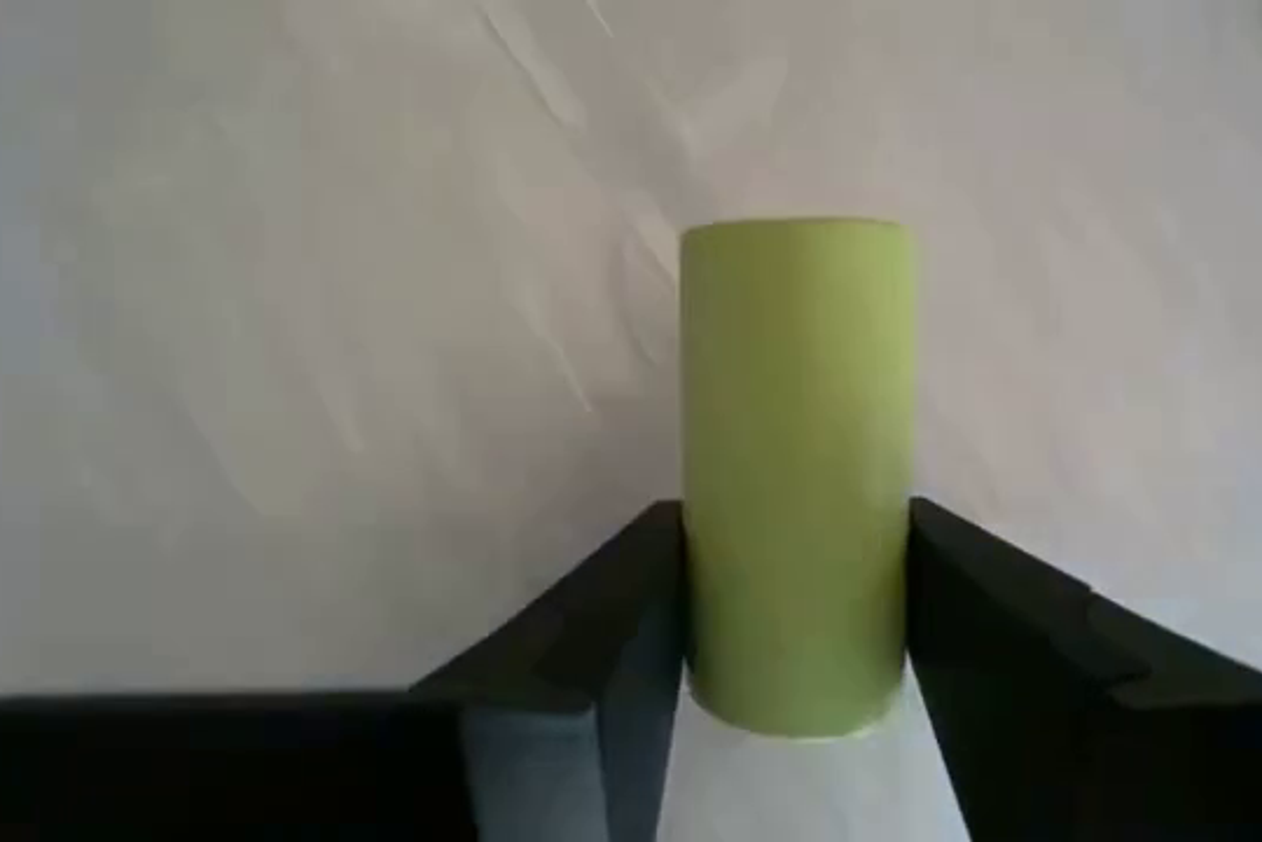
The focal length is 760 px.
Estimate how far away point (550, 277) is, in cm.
13.1
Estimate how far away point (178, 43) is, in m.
0.129
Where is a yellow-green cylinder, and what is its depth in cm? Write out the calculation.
Location: (798, 284)
Endpoints: (798, 221), (798, 735)
Size in pixels = 735 - 221 = 514 px
Real size ≈ 6.0 cm
Depth = focal length · real size / size in pixels = 760 · 6.0 / 514 = 8.9 cm
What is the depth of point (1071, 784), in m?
0.062
